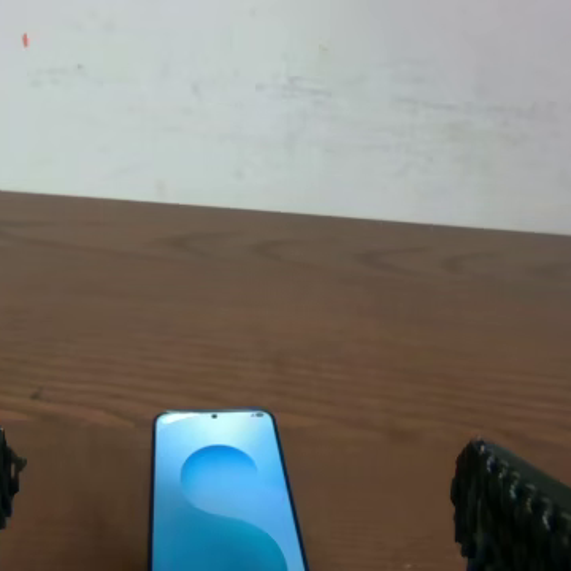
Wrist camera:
Is the separation between the phone and the tool tip below 9 centimetres? Write 1 for yes and 0 for no. 0
